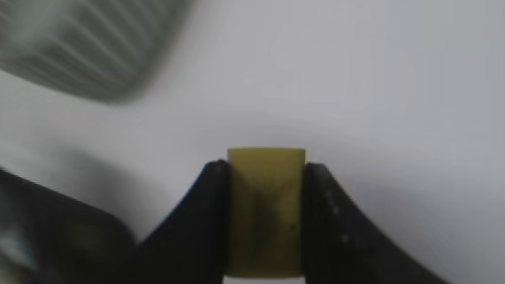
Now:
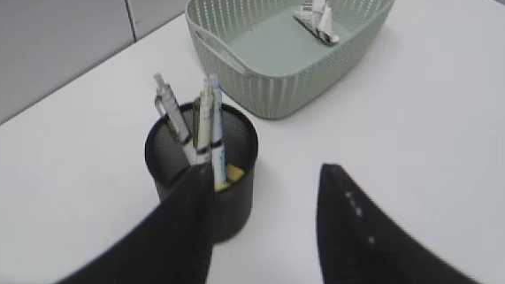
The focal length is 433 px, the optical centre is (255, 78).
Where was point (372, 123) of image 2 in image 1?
[320, 74]
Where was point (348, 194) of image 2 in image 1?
on the gripper
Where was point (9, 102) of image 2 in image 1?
out of view
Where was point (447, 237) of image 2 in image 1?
[470, 205]
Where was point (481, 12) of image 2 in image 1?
out of view
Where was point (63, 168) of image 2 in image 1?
out of view
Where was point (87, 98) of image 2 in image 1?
out of view
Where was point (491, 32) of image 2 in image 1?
out of view
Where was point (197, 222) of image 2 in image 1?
on the gripper
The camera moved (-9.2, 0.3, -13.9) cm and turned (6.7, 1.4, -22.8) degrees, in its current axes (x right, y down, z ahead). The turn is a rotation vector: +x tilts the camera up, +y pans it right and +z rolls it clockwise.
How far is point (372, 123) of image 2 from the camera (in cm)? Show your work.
In image 1: (320, 74)
Lens distortion: small
Corrected for the turn = (320, 74) rotated by (-6.7, -1.4, 22.8) degrees = (296, 147)
Parallax in x = 296 − 372 = -76 px
Pixels from centre = 296 − 255 = 41 px
Depth = (focal length × move right − pixels from centre × move ahead) ÷ parallax = (433 × (-9.2) − 41 × (-13.9)) ÷ (-76) = (-3983.6 − (-569.9)) ÷ (-76) = -3413.7 ÷ (-76) = 44.9 cm
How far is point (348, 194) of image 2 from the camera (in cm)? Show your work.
In image 1: it moves with the camera, so can't triangulate
Depth ≈ 9.8 cm
